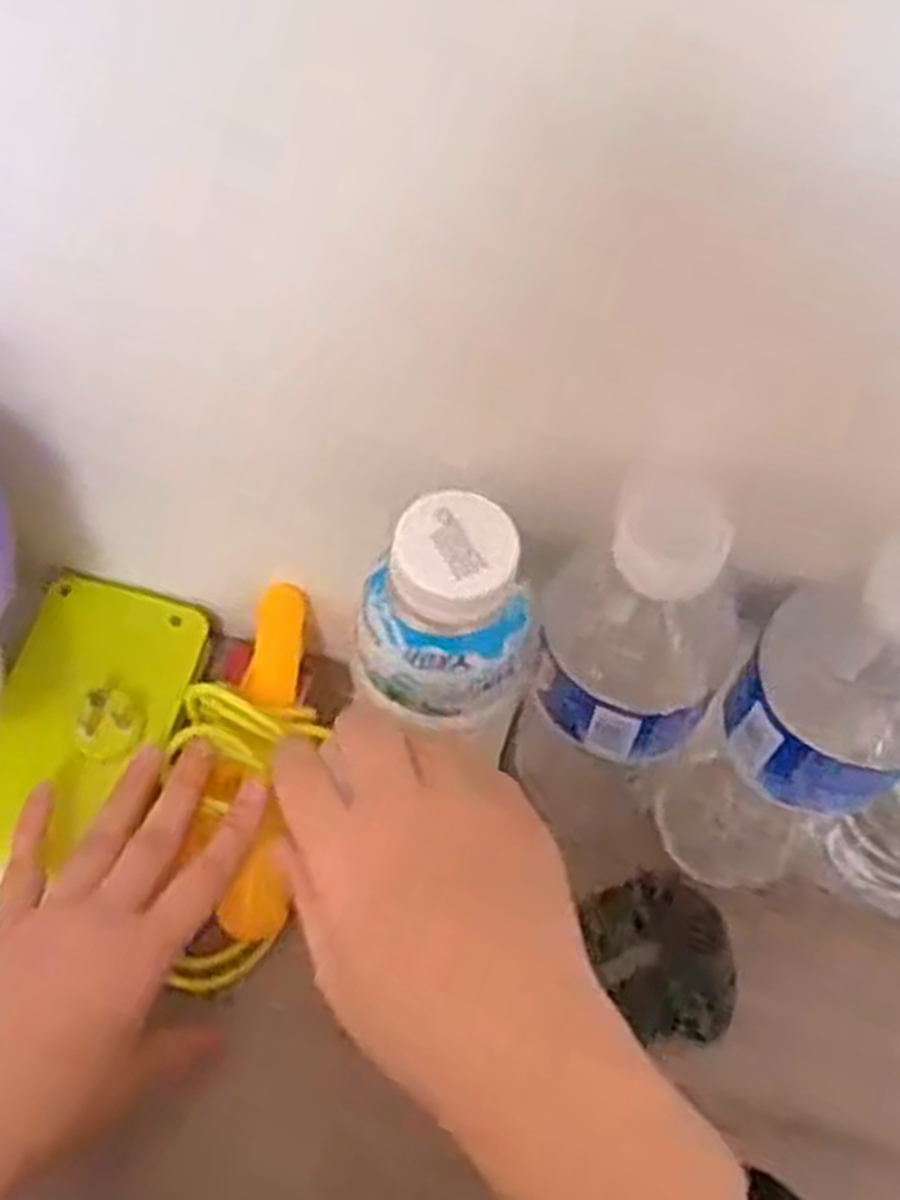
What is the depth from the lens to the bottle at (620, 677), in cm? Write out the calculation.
Edges: (704, 486), (561, 848)
Physical size across the line of sight ≈ 14.5 cm
Size in the image = √((704 - 561)² + (848 - 486)²) = 389 px
Focal length ≈ 1140 px
Distance from the camera = focal length × physical size / size in the image = 1140 × 14.5 / 389 = 42.5 cm
